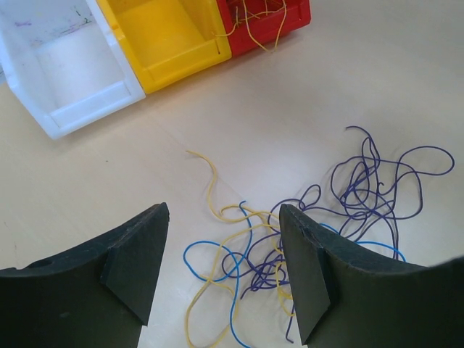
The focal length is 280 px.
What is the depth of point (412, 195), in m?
0.33
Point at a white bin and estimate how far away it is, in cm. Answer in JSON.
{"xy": [68, 72], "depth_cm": 38.6}
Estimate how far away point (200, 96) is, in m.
0.38
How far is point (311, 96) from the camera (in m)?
0.37
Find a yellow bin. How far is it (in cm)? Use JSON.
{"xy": [171, 39], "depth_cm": 39.9}
